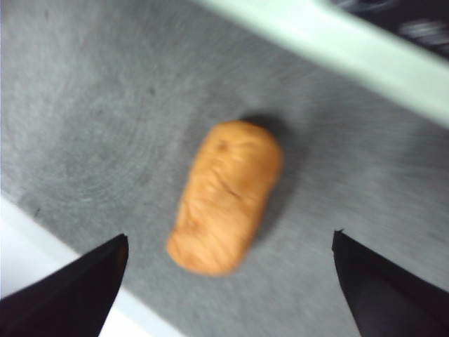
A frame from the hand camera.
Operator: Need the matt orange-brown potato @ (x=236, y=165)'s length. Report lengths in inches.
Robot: 3.6 inches
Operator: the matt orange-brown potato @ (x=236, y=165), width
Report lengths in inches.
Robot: 1.9 inches
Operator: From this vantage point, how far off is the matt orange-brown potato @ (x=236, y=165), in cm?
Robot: 16.6 centimeters
